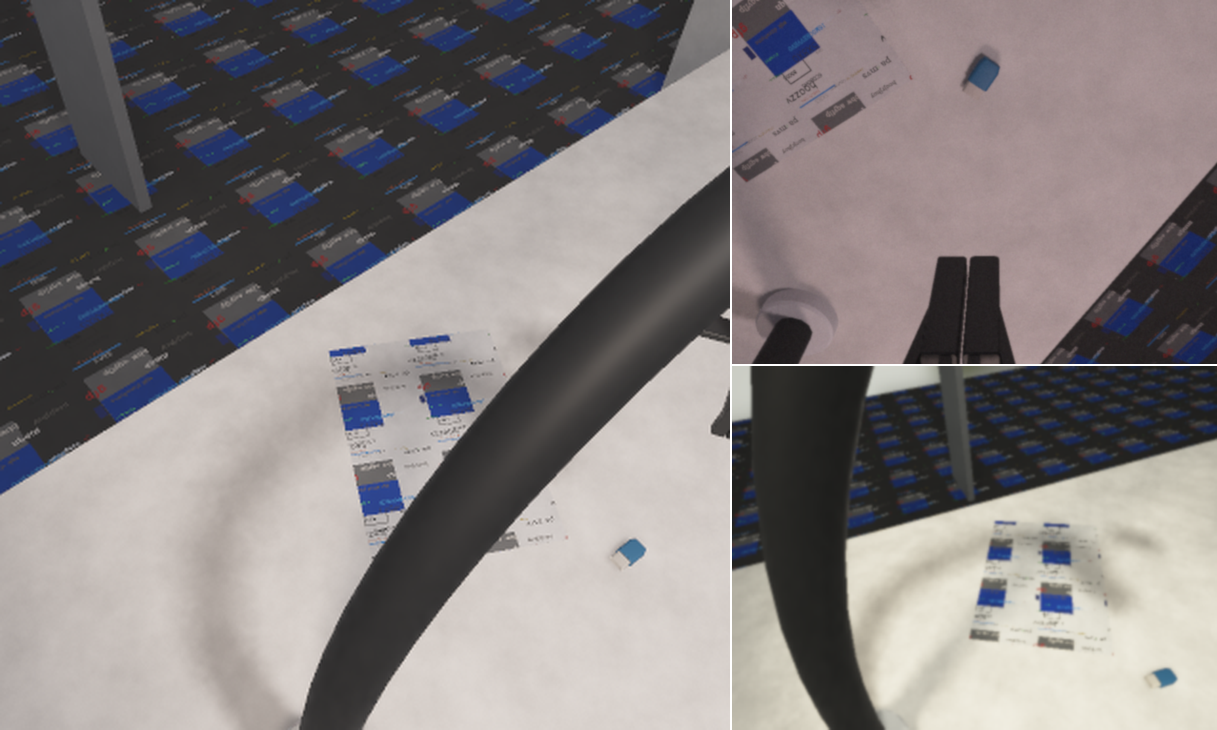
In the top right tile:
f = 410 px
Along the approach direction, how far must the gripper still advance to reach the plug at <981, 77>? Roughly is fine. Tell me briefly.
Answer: The approach depth from the fingertips to the plug at <981, 77> is about 24 cm.
